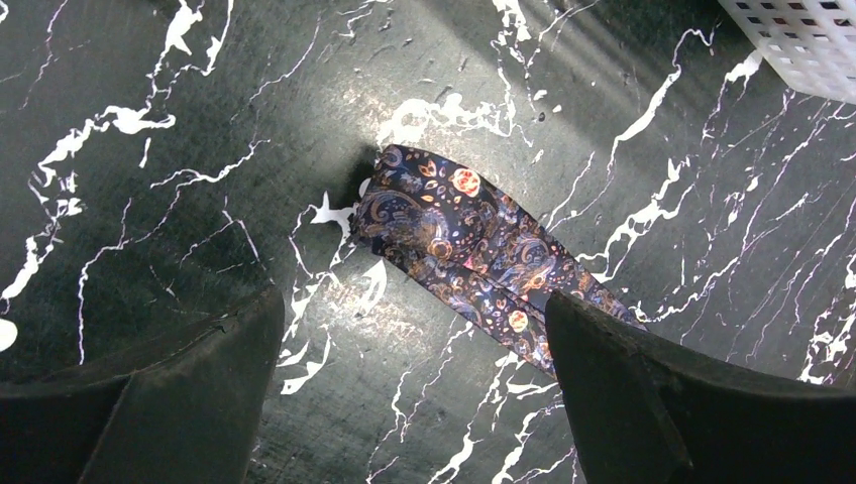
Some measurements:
Work out how far left or right the patterned fabric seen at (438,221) is from the claw. Answer: right: 0.4 inches
Along the approach vector, what's the offset from the TCP to the patterned fabric? Answer: 1.4 inches
